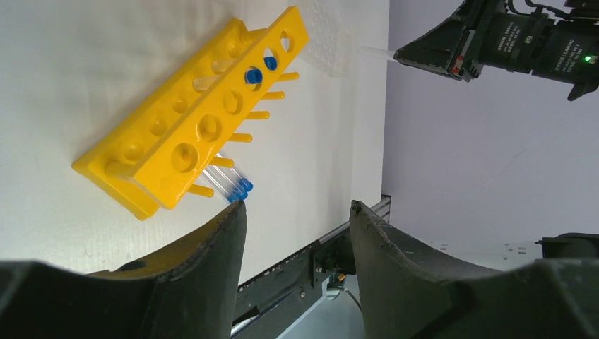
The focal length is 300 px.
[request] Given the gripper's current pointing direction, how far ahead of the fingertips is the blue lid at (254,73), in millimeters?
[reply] 155 millimeters ahead.
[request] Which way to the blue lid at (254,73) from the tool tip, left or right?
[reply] Left, no doubt.
